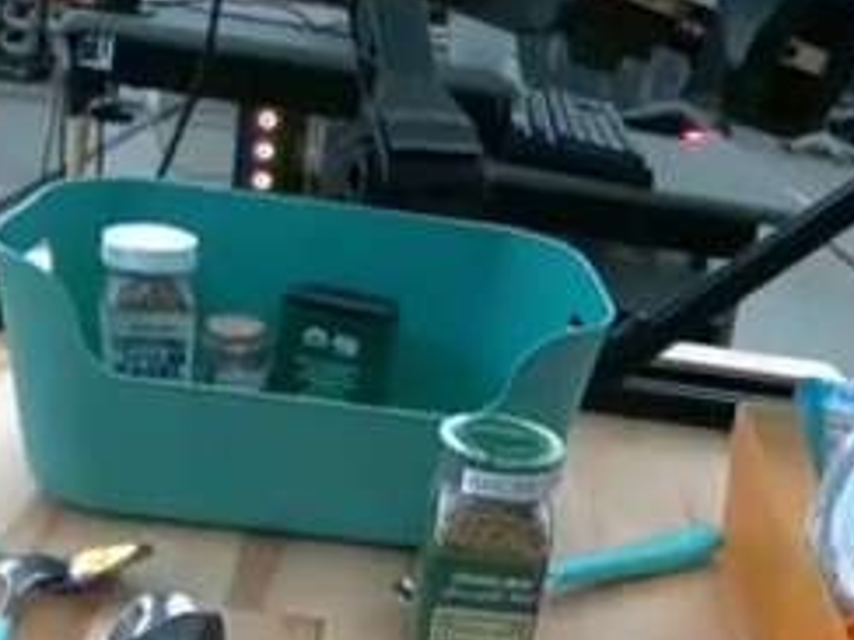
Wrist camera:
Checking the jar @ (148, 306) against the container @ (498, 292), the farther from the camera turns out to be the container.
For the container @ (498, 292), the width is 24.8 centimeters.
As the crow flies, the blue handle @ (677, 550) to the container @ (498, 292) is 18.7 centimeters.
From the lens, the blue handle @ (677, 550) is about 54.9 centimeters away.
